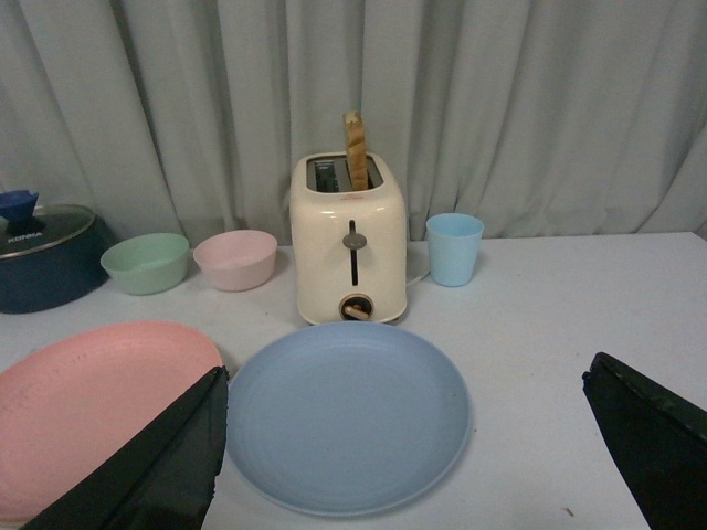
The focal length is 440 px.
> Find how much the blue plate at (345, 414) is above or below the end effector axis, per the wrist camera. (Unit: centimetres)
Down 26.0 cm.
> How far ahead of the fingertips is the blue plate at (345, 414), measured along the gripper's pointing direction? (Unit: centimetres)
About 21.9 cm.
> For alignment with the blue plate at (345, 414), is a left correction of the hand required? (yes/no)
Yes.
